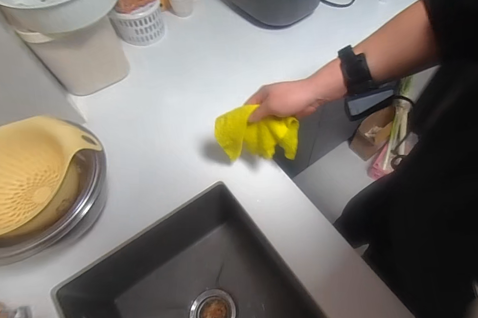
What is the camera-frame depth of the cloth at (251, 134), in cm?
52.0
